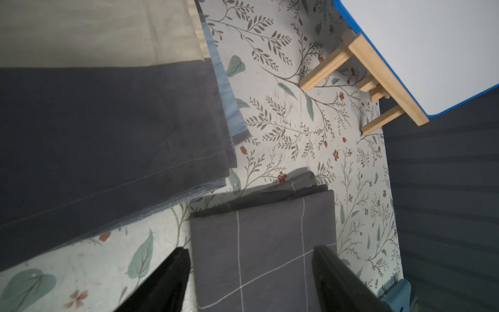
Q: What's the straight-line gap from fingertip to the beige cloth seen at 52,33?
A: Approx. 0.164 m
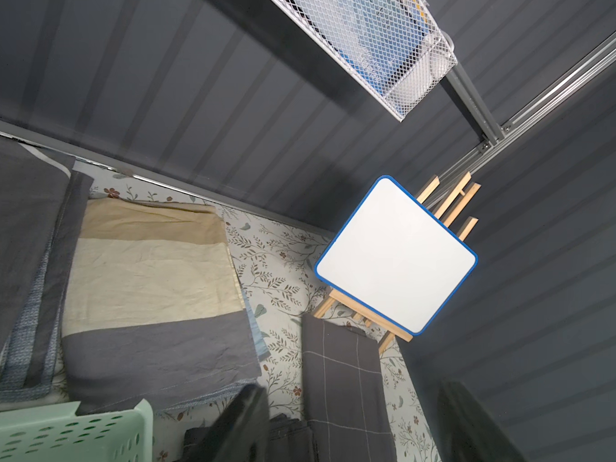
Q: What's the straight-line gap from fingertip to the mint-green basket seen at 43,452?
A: Approx. 0.336 m
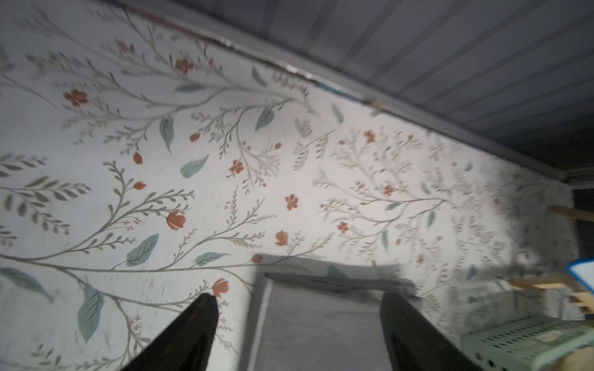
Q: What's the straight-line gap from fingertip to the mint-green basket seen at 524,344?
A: Approx. 0.396 m
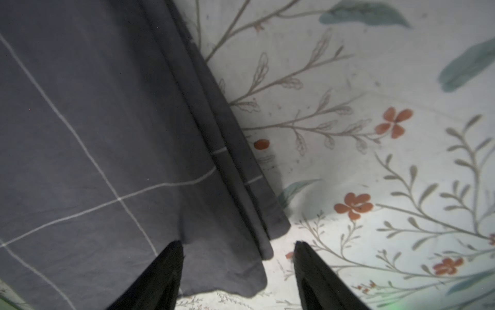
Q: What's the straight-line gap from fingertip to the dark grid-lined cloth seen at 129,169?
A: Approx. 0.072 m
